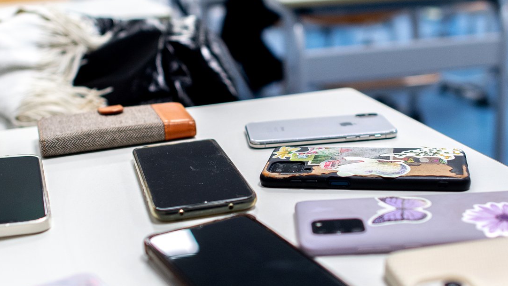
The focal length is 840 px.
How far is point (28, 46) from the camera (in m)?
0.942
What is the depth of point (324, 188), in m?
0.593
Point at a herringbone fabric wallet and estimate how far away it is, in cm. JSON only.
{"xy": [113, 128], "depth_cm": 69.5}
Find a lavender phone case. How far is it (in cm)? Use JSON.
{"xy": [416, 220], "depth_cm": 51.9}
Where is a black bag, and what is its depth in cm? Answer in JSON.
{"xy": [162, 65], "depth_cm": 98.0}
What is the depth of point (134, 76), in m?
0.960
